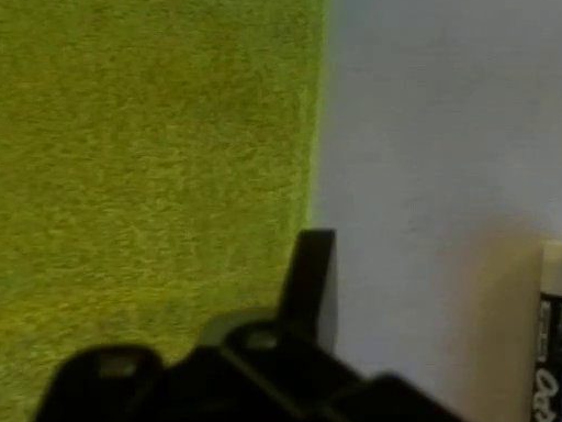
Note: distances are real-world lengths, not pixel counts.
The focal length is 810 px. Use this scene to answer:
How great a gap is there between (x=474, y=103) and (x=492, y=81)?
0.011m

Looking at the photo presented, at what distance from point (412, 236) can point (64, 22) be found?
14.6 cm

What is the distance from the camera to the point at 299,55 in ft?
0.959

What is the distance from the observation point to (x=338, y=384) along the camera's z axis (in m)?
0.102

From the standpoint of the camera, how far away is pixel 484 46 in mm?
290

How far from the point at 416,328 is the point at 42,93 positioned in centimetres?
15.9

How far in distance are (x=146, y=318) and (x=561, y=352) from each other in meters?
0.150

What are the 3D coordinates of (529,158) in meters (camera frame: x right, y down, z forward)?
(0.094, -0.019, 0.294)

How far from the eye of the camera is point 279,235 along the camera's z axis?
0.298 meters

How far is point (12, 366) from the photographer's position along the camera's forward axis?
0.305 m

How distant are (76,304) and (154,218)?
0.040 meters

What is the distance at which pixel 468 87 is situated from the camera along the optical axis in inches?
11.50

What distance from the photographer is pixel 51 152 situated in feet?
0.977

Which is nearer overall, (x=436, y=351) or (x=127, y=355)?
(x=127, y=355)

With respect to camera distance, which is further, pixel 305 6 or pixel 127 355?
pixel 305 6

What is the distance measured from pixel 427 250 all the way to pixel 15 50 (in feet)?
0.534

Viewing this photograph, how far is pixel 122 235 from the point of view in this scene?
0.299 metres

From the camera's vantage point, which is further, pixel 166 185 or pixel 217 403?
pixel 166 185

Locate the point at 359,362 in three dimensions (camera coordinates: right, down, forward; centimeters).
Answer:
(3.0, 5.6, 30.4)

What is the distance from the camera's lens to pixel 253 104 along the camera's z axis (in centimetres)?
29.4

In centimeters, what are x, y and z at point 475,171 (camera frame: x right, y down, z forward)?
(7.3, -1.4, 29.5)
